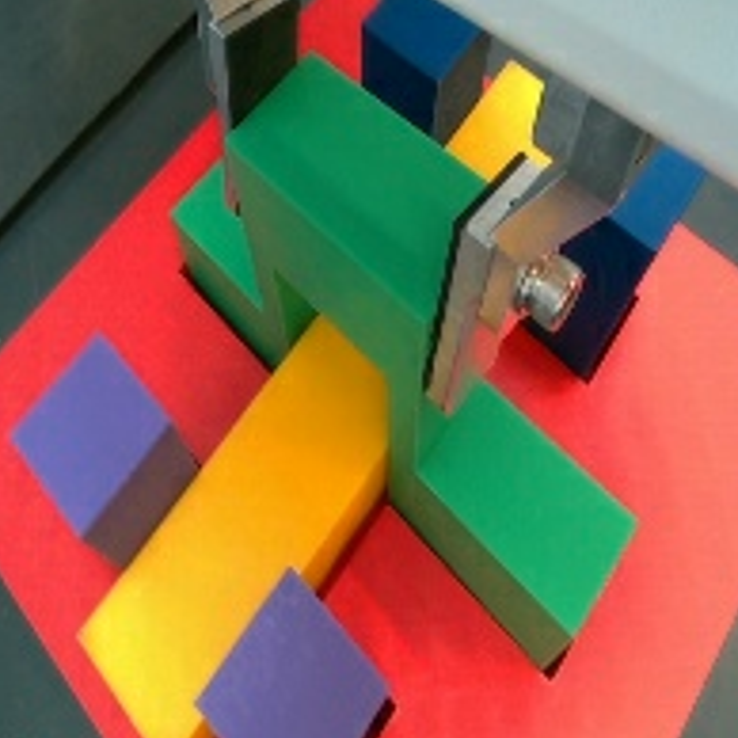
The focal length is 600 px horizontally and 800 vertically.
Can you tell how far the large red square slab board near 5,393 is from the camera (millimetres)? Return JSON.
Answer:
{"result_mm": 202}
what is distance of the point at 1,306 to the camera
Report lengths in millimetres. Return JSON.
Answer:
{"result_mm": 277}
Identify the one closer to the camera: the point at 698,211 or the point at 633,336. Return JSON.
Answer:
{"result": "point at 633,336"}
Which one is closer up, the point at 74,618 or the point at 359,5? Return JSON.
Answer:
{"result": "point at 74,618"}
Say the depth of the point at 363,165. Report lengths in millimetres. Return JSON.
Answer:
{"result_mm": 143}
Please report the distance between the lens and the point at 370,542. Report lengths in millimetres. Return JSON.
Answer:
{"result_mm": 187}
